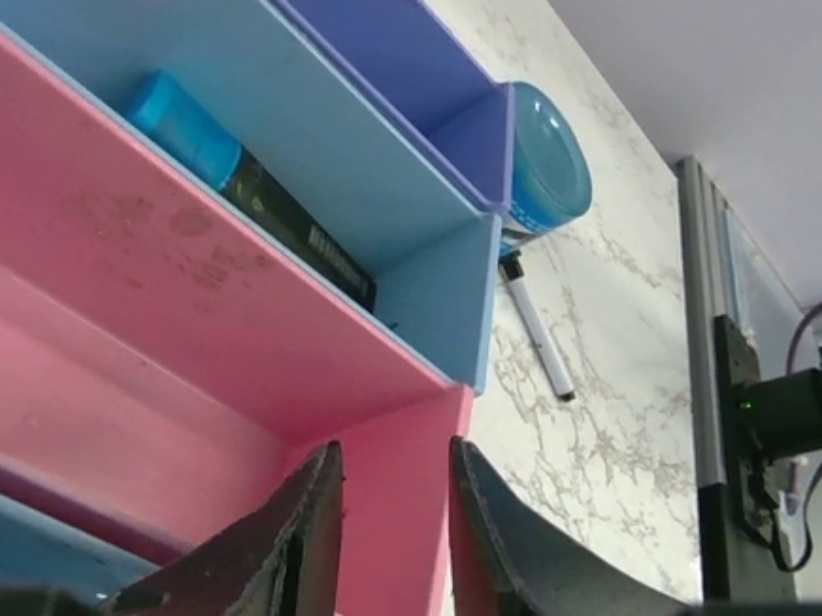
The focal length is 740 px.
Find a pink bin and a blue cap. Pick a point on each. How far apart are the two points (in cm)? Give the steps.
Pink bin: at (21, 300), depth ≈ 20.1 cm
Blue cap: at (164, 112), depth ≈ 21.4 cm
Difference across the image ≈ 6.6 cm
Depth difference = 21.4 − 20.1 = 1.3 cm
Distance = √(difference across the image² + depth difference²) = √(6.6² + 1.3²) = 6.7 cm
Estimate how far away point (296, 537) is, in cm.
9.5
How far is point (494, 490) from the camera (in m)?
0.112
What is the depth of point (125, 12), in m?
0.201
